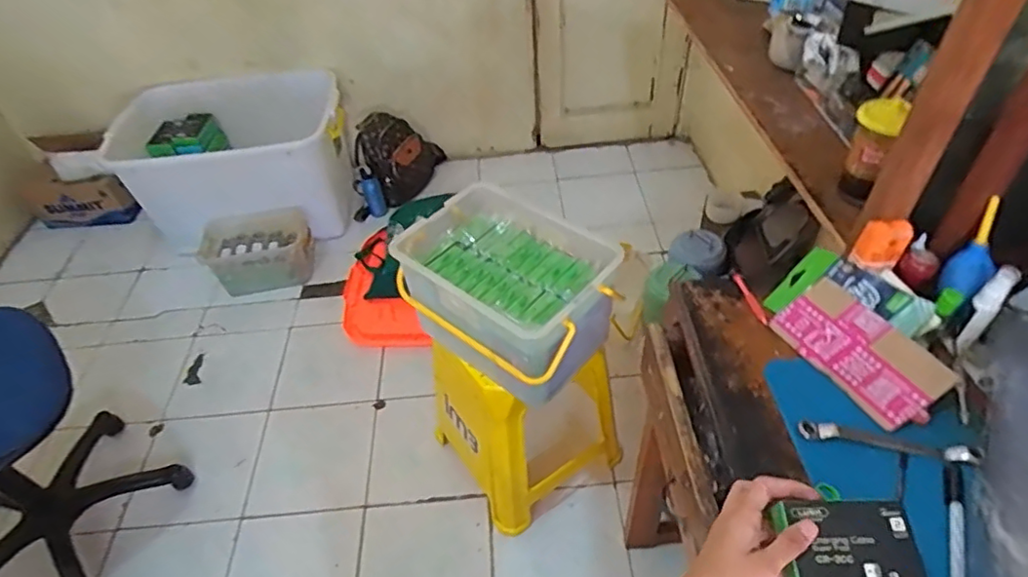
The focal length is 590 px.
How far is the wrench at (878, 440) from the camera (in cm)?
58.5
